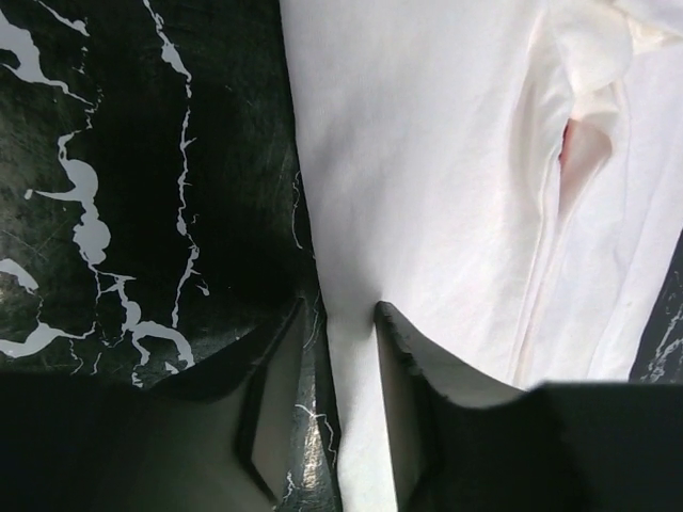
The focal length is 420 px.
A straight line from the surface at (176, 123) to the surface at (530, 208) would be 141 mm long.
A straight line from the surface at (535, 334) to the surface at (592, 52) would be 143 mm long.
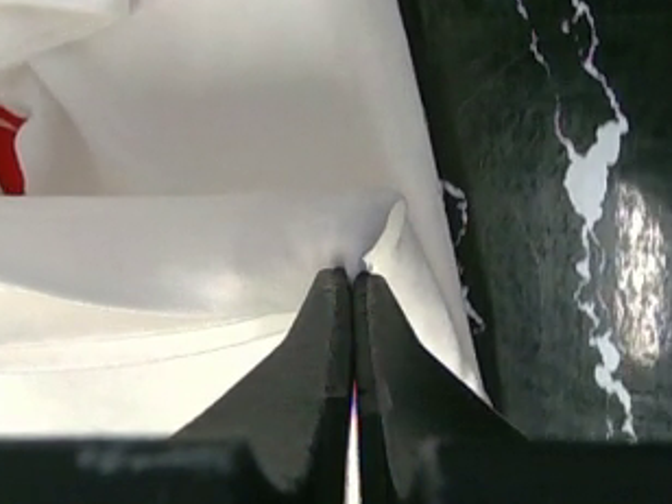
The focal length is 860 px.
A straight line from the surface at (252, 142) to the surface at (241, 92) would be 14 mm long.
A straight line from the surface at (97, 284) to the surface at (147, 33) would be 72 mm long.
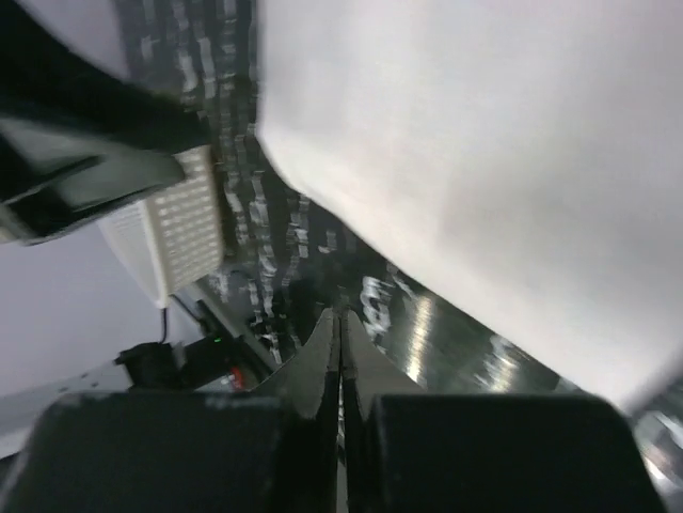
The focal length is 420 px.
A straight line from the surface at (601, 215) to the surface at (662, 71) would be 51 mm long.
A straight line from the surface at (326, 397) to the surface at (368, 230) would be 202 mm long.
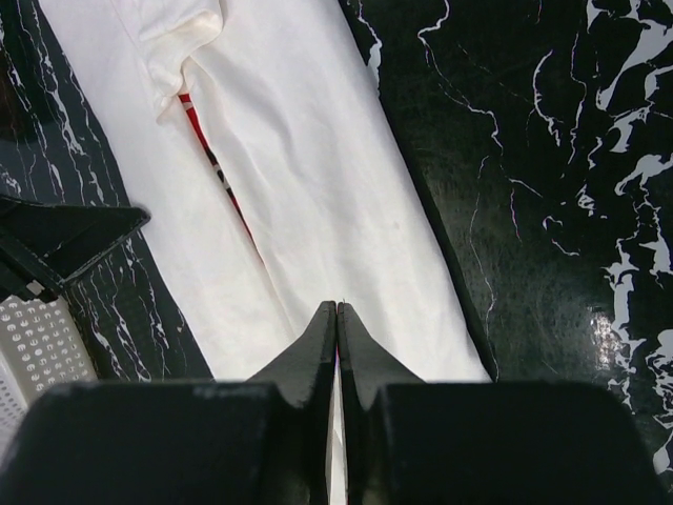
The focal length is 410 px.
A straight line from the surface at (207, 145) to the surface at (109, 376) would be 355 mm long.
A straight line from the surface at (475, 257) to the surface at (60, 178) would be 421 mm long.
